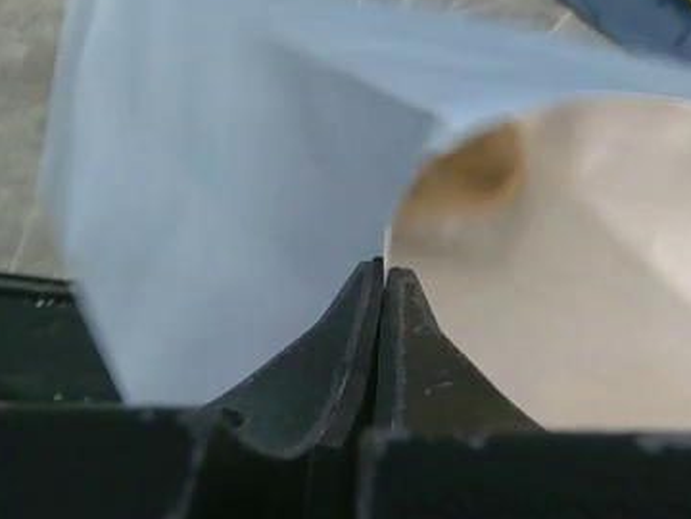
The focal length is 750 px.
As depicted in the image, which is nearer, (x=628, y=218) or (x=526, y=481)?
(x=526, y=481)

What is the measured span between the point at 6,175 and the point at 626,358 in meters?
0.313

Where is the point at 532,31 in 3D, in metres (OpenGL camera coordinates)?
(0.128, 0.156, -0.496)

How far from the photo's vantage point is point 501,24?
48.3 cm

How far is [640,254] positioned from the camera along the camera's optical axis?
30.1cm

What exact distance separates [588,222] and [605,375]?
0.077m

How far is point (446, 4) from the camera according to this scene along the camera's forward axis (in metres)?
0.461

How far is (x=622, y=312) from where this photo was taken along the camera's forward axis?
289mm

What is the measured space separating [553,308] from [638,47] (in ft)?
1.083

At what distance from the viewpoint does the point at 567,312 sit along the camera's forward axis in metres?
0.294

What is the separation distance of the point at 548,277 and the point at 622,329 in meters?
0.041

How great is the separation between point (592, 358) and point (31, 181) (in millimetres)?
295

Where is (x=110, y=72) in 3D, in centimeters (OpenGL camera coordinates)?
(-11.0, 8.8, -35.6)

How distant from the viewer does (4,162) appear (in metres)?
0.394

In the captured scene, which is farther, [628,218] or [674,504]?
[628,218]

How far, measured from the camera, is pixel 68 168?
0.388 meters

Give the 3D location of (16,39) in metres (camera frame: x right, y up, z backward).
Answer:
(-0.160, 0.107, -0.372)

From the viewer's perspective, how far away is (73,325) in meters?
0.442

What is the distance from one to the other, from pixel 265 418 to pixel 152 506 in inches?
1.73

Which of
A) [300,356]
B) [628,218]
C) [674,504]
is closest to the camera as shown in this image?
[674,504]

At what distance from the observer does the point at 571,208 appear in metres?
0.321

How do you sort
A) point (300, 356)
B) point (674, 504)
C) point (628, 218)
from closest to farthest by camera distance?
point (674, 504), point (300, 356), point (628, 218)

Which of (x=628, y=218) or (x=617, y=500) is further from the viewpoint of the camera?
(x=628, y=218)
